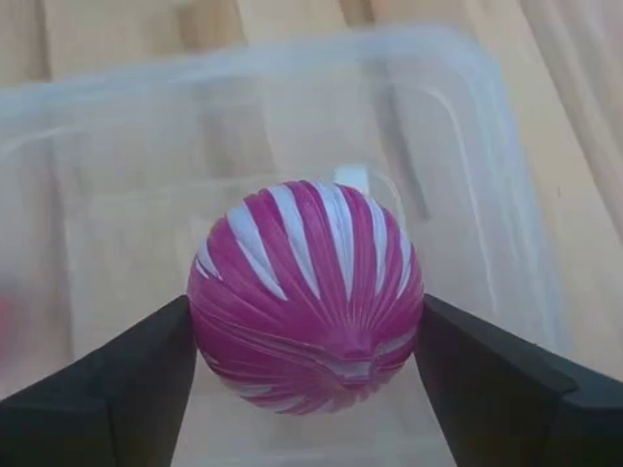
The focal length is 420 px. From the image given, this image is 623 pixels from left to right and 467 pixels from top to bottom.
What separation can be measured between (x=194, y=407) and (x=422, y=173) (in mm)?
120

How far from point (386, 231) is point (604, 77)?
0.132 m

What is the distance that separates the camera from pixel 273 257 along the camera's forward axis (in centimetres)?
8.5

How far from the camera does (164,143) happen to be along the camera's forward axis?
0.168 m

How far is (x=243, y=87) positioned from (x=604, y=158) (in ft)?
0.451

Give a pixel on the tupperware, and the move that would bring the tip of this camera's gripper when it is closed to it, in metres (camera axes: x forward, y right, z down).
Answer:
(11, 143), offset (0.062, -0.132, -0.059)

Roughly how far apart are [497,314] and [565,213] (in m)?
0.044

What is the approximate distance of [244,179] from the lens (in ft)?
0.537

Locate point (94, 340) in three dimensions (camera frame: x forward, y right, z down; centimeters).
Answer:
(15.2, -8.3, 4.1)

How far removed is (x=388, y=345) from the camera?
0.090 meters

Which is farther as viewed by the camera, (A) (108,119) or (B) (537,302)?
(A) (108,119)

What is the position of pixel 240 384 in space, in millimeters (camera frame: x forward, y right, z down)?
(90, -16, 33)

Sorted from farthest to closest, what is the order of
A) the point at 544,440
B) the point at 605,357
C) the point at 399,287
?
the point at 605,357 > the point at 399,287 > the point at 544,440

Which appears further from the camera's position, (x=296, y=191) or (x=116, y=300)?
(x=116, y=300)

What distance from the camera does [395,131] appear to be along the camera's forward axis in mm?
166

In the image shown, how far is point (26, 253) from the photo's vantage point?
16.1cm

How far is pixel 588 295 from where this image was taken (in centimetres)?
15.2

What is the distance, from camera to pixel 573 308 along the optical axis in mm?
151
